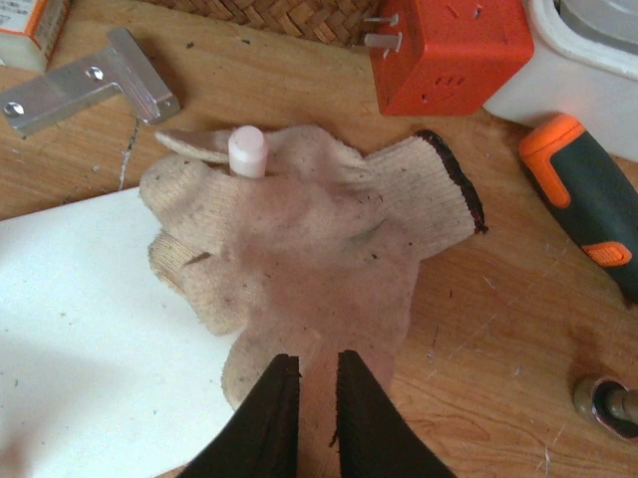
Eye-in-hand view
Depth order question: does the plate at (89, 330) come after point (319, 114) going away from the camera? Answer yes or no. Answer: no
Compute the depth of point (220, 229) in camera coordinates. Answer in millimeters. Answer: I'd estimate 139 mm.
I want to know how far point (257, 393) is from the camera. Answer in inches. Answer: I'd estimate 2.8 in.
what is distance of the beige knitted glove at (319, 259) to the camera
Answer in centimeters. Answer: 17.0 cm or so.
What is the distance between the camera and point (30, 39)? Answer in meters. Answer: Point (30, 39) sits about 0.182 m away.
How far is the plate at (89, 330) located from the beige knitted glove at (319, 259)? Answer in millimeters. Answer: They're about 100 mm apart.
